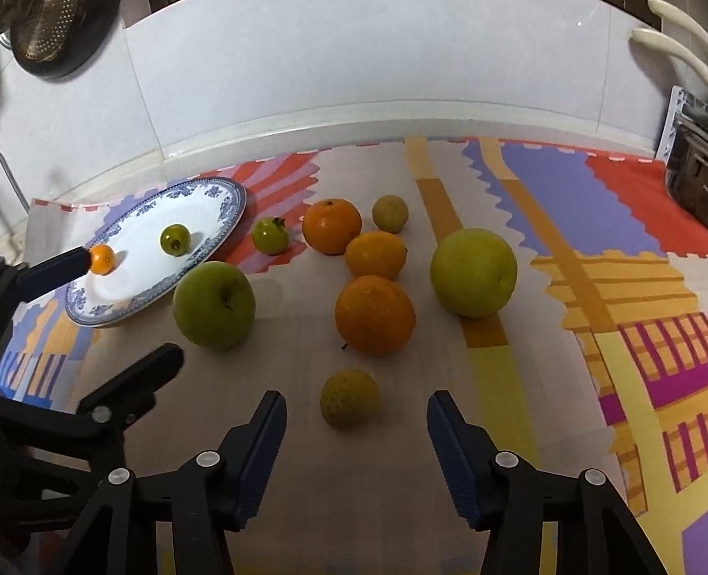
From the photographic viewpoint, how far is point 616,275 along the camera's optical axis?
0.19 m

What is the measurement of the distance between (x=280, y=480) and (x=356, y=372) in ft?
0.20

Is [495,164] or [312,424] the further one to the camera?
[495,164]

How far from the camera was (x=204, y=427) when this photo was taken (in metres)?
0.14

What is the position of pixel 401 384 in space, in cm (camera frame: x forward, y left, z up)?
(15.3, -2.3, -4.8)

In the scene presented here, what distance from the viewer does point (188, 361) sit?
0.17 m

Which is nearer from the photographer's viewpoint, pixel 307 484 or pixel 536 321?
pixel 307 484

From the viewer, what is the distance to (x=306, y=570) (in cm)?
9.3

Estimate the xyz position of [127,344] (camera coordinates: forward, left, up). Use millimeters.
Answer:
(190, 166, -38)

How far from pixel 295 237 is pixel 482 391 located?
0.18m

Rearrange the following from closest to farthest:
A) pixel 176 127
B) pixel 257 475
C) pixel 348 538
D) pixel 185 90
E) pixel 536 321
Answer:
pixel 257 475 < pixel 348 538 < pixel 536 321 < pixel 185 90 < pixel 176 127

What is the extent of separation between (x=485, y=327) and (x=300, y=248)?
0.468 feet

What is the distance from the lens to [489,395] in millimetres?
143

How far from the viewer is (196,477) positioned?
0.06 meters

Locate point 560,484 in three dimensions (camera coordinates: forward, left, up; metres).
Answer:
(0.059, -0.054, -0.050)

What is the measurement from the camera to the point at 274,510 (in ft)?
0.37

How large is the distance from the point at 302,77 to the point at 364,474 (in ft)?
1.20

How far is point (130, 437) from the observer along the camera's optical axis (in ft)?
0.46

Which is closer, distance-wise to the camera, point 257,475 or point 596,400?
point 257,475

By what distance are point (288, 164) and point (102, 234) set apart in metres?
0.24

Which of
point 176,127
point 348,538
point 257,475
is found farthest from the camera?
point 176,127

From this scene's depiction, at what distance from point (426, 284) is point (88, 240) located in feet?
1.45

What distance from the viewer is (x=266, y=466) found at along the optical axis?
0.08m
